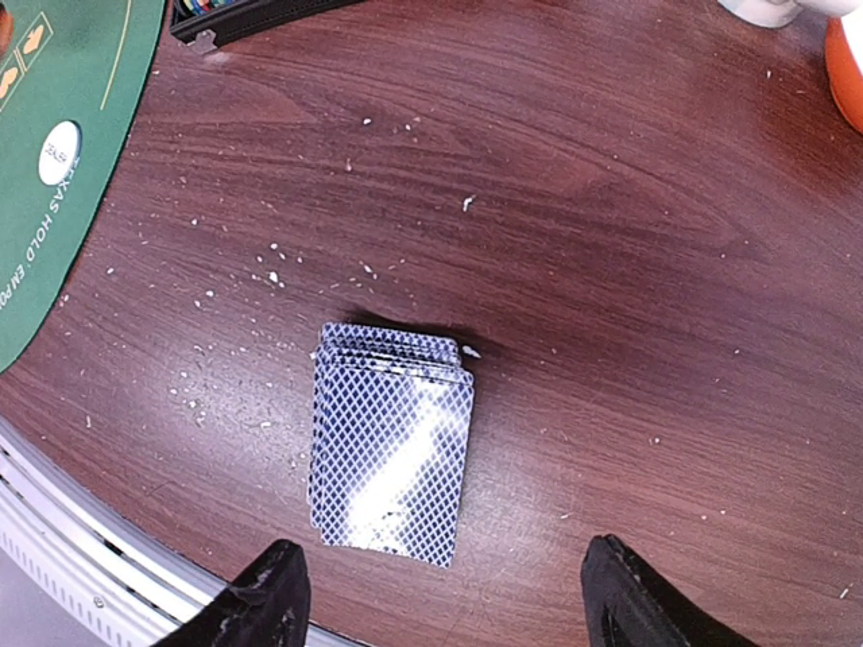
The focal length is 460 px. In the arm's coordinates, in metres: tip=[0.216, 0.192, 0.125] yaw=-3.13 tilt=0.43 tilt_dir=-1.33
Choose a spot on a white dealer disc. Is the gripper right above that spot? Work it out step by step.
White dealer disc: at (61, 147)
Going straight down, the gripper lands at: (466, 457)
Error right in the picture ≈ -0.281 m
Error up in the picture ≈ 0.185 m
Picture right, in the arm's axes = (cos(yaw), sin(yaw)) = (cos(-3.13), sin(-3.13)) = (-1.000, -0.012)
Picture up, in the arm's axes = (-sin(yaw), cos(yaw)) = (0.012, -1.000)
Move = error right * picture right + error up * picture up = -0.281 * (-1.000, -0.012) + 0.185 * (0.012, -1.000) = (0.283, -0.182) m
Goal = tip + move = (0.216, 0.192) + (0.283, -0.182) = (0.499, 0.010) m
Distance to move = sqrt(0.283^2 + (-0.182)^2) = 0.336 m
Lined up (within 0.02 m)? 0.336 >= 0.02, so no
